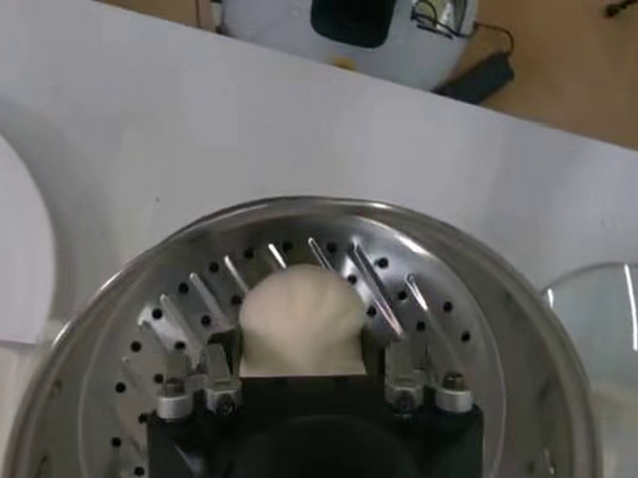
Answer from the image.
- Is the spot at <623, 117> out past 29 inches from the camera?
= yep
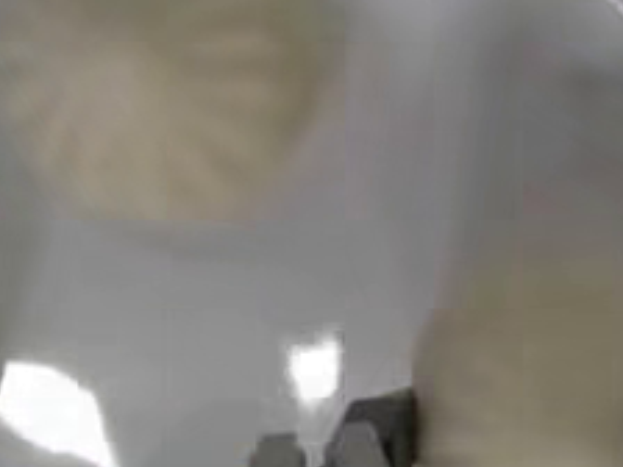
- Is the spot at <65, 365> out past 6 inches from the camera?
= yep
